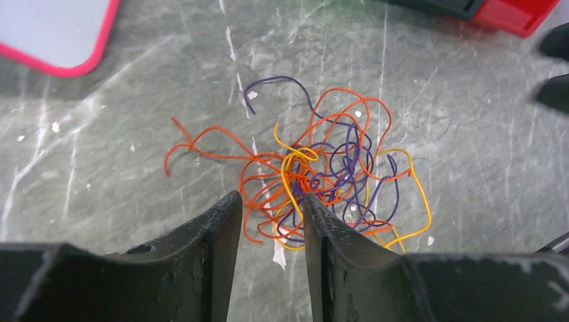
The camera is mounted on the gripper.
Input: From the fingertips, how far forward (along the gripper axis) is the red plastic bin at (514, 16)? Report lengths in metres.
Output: 0.298 m forward.
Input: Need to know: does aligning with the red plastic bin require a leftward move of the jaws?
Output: Nope
